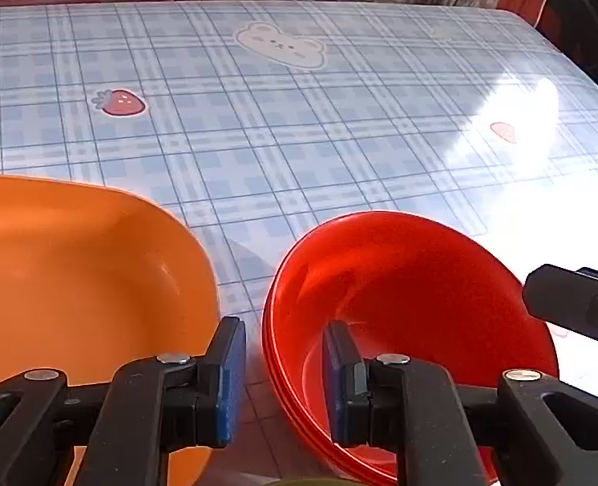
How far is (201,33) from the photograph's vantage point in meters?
0.403

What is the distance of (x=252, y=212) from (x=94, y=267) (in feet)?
0.294

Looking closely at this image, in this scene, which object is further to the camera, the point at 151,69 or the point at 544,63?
the point at 544,63

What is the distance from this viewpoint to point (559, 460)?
2.69 inches

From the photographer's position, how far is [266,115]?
1.181 feet

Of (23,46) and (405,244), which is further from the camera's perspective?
(23,46)

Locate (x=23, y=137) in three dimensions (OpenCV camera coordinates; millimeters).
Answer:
(-148, -55, 296)

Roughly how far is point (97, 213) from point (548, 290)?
187 mm

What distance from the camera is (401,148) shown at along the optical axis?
373 mm

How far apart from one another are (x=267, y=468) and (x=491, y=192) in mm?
234

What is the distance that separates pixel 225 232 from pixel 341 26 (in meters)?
0.248

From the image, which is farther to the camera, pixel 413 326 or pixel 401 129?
pixel 401 129

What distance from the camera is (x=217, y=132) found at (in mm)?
339

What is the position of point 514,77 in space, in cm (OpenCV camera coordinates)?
(18.8, -14.0, 48.4)

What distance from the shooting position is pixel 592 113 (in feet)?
1.599

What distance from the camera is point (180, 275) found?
24.6 centimetres

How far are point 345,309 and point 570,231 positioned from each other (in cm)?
19.8

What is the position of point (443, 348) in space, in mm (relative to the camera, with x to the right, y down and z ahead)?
(64, 47, 258)

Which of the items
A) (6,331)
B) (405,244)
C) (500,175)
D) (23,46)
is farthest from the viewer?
(500,175)

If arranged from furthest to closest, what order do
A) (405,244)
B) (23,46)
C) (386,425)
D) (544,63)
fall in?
(544,63) → (23,46) → (405,244) → (386,425)

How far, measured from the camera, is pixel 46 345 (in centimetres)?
22.7

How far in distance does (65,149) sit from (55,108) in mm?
35

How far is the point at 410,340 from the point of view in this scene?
0.862 feet
